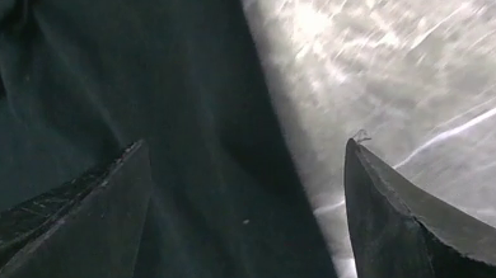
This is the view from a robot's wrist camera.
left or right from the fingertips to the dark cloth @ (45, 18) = left
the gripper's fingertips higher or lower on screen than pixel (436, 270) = higher
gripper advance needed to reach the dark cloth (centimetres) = 6.0
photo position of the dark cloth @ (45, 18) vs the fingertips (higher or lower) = higher
